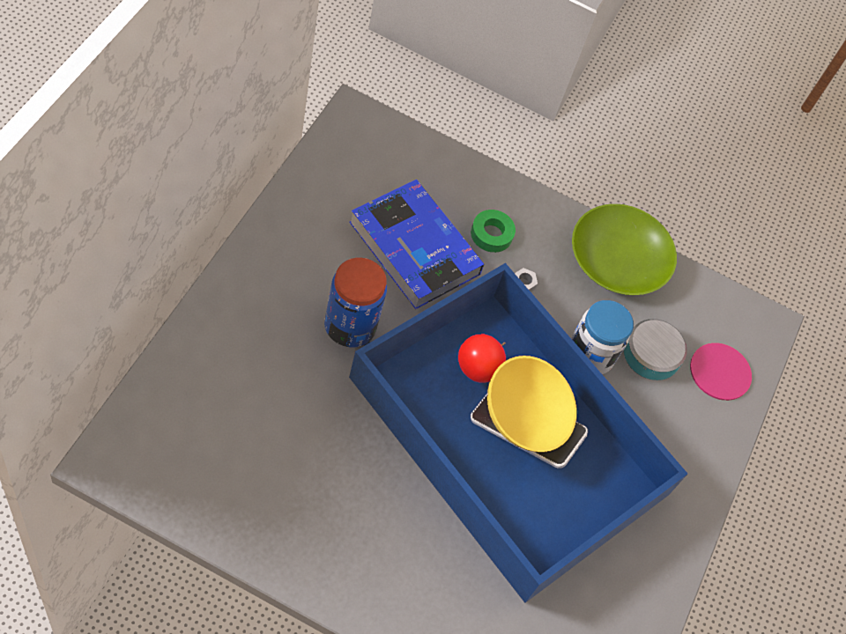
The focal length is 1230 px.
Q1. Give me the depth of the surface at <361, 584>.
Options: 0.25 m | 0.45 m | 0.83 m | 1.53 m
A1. 1.53 m

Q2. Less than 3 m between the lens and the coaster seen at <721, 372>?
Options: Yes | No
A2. Yes

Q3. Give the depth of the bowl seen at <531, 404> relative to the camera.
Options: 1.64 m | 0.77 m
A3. 1.64 m

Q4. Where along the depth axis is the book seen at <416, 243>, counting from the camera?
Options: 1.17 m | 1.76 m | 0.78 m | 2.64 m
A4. 1.76 m

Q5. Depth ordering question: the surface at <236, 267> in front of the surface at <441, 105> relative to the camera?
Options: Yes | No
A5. Yes

